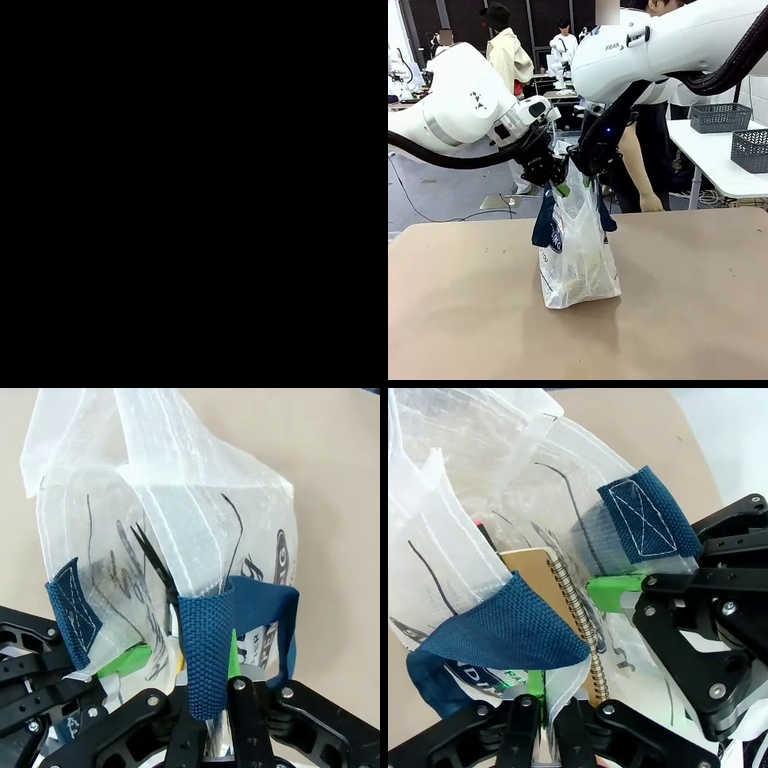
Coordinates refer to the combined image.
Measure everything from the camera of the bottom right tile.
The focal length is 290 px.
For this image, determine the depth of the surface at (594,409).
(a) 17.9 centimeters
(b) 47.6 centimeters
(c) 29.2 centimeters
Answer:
b
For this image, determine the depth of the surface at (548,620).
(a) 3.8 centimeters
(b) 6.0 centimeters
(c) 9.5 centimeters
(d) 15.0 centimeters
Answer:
c
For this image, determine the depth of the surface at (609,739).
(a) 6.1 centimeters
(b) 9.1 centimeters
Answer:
b
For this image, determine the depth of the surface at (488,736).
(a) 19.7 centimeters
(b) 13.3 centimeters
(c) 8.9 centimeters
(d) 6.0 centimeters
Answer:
c
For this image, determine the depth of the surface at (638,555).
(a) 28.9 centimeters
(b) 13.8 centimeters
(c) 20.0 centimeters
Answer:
b
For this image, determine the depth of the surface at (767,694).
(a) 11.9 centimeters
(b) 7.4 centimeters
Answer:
b
